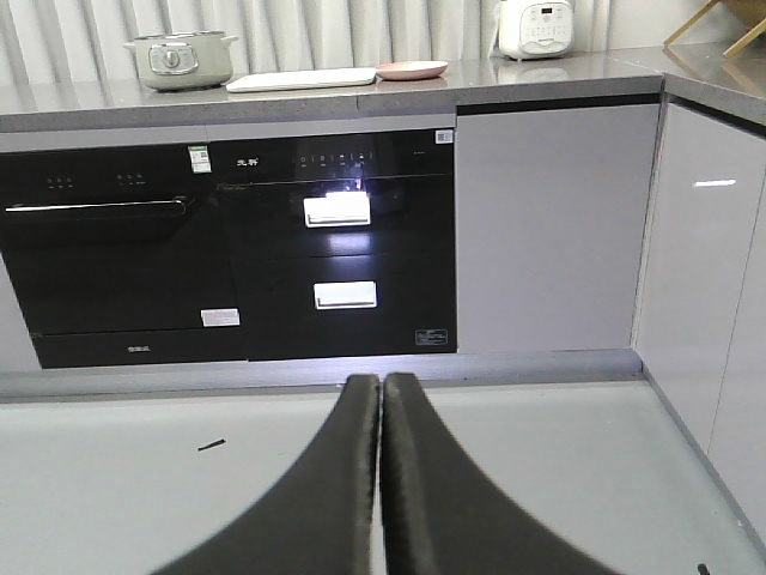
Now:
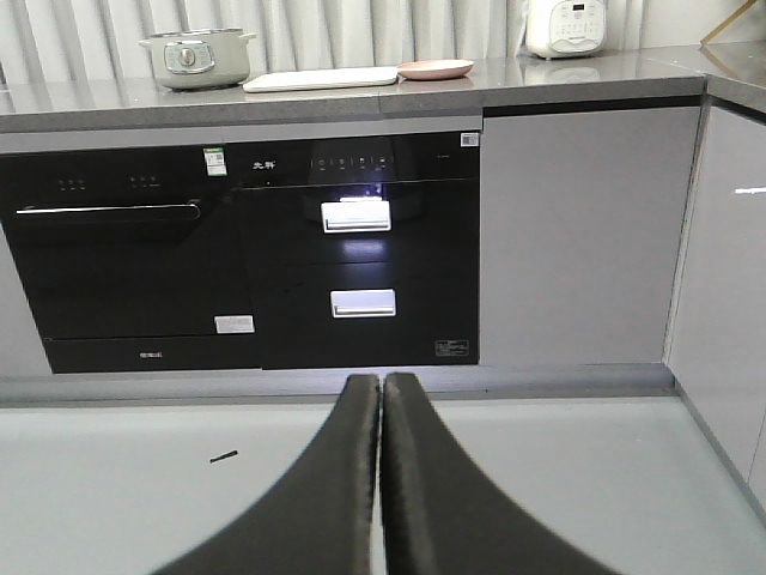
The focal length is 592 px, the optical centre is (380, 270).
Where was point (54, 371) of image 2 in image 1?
[42, 367]
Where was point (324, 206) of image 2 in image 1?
[306, 201]
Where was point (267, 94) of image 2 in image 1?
[249, 93]
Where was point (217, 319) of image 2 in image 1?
[203, 312]
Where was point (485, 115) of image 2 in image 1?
[458, 113]
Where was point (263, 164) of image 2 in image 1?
[247, 161]
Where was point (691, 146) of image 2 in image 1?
[652, 142]
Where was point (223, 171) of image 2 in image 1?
[207, 169]
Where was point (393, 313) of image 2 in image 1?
[374, 304]
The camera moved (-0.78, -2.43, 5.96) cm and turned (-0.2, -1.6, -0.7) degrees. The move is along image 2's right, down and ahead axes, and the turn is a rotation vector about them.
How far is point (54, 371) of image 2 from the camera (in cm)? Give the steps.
Match in image 1: (42, 367)
Lens distortion: small
Without the rotation = (42, 367) rotated by (0.2, 1.6, 0.7) degrees = (63, 359)
Parallax in y = 359 - 371 = -12 px
Pixels from centre = 359 - 270 = 89 px
Depth = (focal length * move down - pixels from centre * move ahead) / parallax = (592 * (-2.43) - 89 * 5.96) / (-12) = (-1438.56 - 530.44) / (-12) = -1969 / (-12) = 164.1 cm
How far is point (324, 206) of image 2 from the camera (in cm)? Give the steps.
Match in image 1: (306, 201)
Lens distortion: small
Without the rotation = (306, 201) rotated by (0.2, 1.6, 0.7) degrees = (324, 198)
Parallax in y = 198 - 206 = -8 px, too small to triangulate
Estimated depth ~ 141.3 cm
